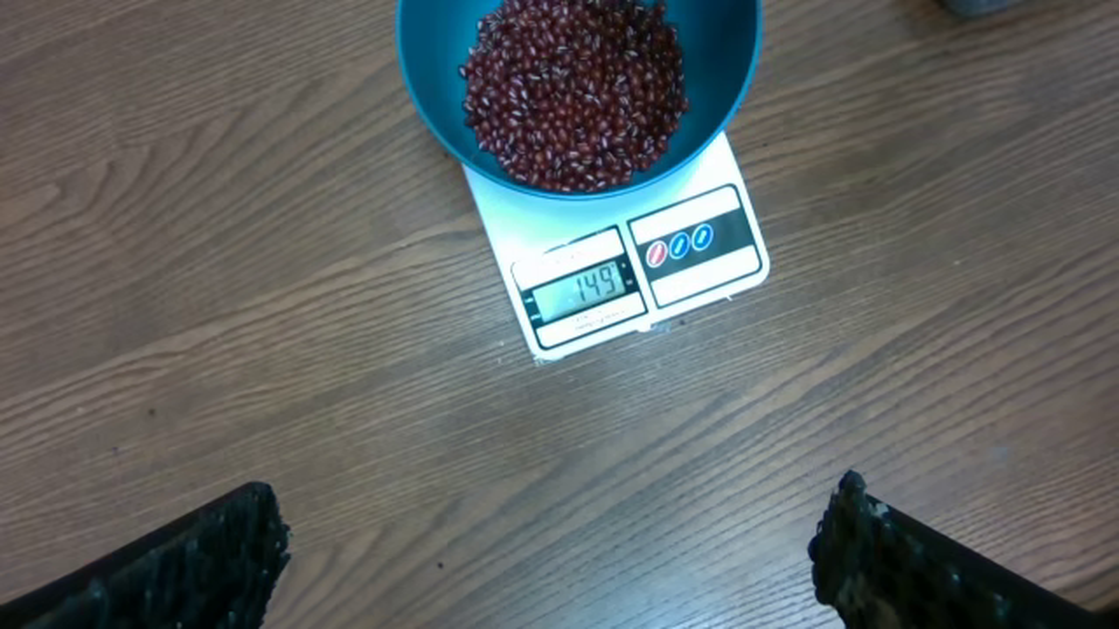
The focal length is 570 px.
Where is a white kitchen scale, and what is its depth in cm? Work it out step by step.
Location: (619, 261)
Endpoints: (501, 268), (743, 187)
Size in the image = √((743 - 501)² + (268 - 187)²) = 255 px
True size ≈ 15.1 cm
Distance = focal length × true size / size in the image = 570 × 15.1 / 255 = 33.8 cm
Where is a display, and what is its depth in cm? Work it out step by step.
Location: (591, 287)
Endpoints: (539, 307), (620, 276)
Size in the image = √((620 - 539)² + (307 - 276)²) = 87 px
True size ≈ 5.2 cm
Distance = focal length × true size / size in the image = 570 × 5.2 / 87 = 34.1 cm
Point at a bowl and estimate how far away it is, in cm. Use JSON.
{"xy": [717, 44], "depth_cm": 29.4}
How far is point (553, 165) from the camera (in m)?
0.302
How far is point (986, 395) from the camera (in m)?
0.348
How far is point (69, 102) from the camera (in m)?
0.368
